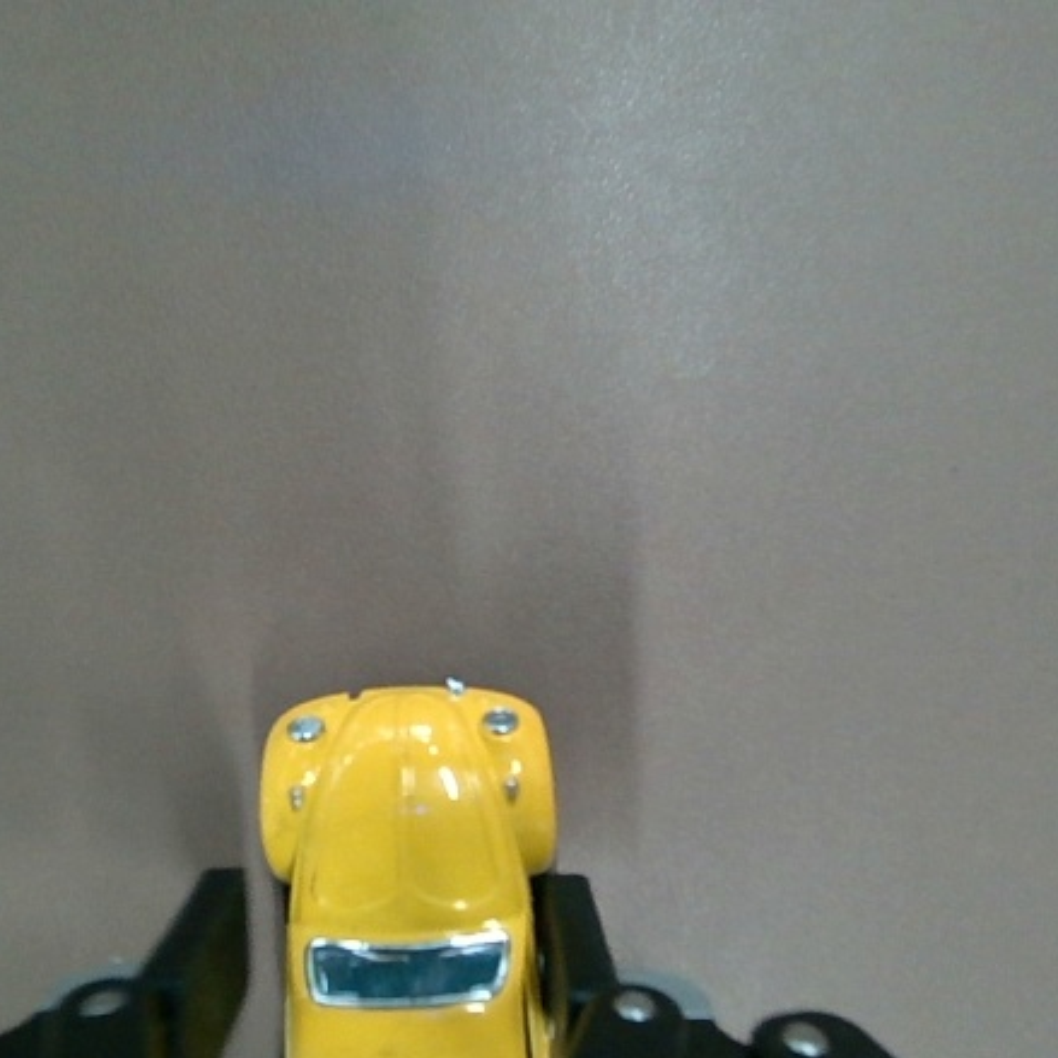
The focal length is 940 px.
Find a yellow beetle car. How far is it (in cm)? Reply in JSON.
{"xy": [410, 808], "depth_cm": 12.9}
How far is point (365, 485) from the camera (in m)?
0.162
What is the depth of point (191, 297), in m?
0.161
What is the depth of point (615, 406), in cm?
16.2
